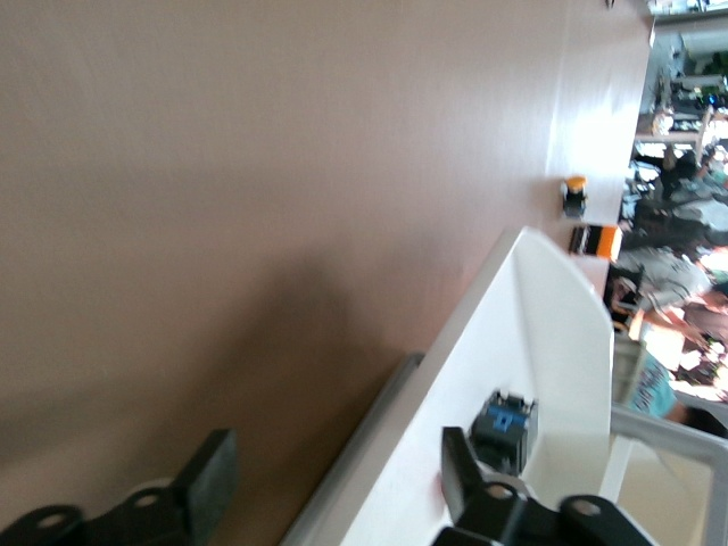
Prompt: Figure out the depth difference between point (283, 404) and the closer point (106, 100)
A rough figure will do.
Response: 5 inches

